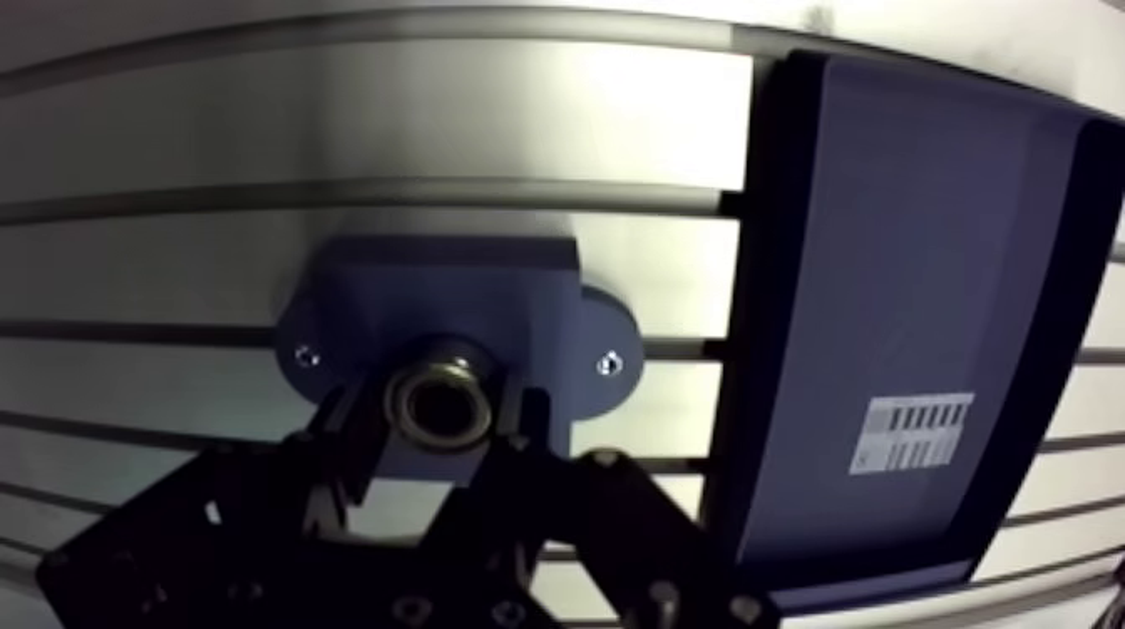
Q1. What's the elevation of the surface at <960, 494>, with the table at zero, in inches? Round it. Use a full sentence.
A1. Measured up from the table, the surface at <960, 494> is at 0 in.

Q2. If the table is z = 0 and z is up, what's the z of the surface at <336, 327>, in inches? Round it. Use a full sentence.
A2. Relative to the table, the height of the surface at <336, 327> is 1 in.

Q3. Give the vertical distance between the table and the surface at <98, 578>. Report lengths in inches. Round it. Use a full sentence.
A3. The surface at <98, 578> is 5 in above the table.

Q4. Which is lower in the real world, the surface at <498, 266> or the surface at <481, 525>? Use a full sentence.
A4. The one that's lower is the surface at <498, 266>.

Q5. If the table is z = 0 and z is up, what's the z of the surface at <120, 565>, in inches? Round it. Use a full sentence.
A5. Measured up from the table, the surface at <120, 565> is at 5 in.

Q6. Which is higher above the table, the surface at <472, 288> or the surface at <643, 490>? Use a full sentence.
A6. Of the surface at <472, 288> and the surface at <643, 490>, the surface at <643, 490> is higher.

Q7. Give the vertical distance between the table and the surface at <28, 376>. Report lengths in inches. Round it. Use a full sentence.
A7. Measured up from the table, the surface at <28, 376> is at 0 in.

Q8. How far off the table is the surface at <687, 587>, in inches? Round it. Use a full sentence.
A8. Measured up from the table, the surface at <687, 587> is at 4 in.

